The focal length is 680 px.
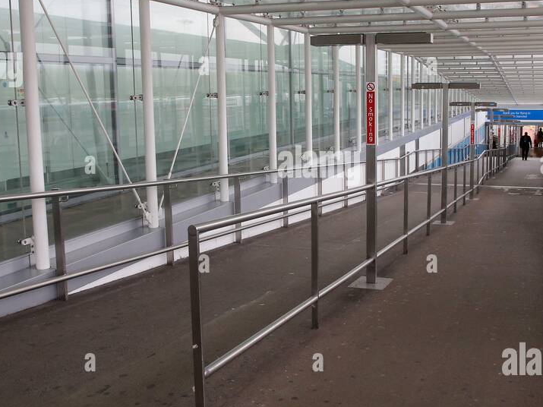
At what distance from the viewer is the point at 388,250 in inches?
248

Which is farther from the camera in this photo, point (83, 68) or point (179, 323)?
point (83, 68)

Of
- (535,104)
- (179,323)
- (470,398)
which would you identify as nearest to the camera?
(470,398)

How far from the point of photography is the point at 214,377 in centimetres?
366

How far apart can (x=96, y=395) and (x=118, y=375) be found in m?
0.27

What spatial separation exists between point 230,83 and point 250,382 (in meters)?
7.52

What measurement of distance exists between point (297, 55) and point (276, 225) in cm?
551

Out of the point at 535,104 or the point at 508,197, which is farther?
the point at 535,104

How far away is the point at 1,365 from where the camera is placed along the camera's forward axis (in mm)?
3933

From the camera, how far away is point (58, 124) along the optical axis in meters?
7.68

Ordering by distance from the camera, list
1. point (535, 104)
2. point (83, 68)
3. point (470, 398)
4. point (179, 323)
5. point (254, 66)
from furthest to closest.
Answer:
point (535, 104) > point (254, 66) > point (83, 68) > point (179, 323) > point (470, 398)

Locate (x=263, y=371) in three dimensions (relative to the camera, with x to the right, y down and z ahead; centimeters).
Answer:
(-4, 92, 370)

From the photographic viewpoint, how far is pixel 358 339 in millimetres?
4162

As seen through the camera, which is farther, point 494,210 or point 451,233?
point 494,210

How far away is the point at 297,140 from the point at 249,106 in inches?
76.6

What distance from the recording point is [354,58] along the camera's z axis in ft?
52.1

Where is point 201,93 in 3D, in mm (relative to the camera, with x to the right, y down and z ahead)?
(-1014, -1608, 9990)

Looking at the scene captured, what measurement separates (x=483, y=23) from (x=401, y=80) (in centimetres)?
846

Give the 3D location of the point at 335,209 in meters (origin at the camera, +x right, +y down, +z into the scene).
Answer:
(1.02, 0.10, 10.71)

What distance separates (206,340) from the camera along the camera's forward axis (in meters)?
4.26

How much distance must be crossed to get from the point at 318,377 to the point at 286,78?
9.72 metres

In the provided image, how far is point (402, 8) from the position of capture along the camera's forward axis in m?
8.41

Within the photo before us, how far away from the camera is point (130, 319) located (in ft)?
15.6
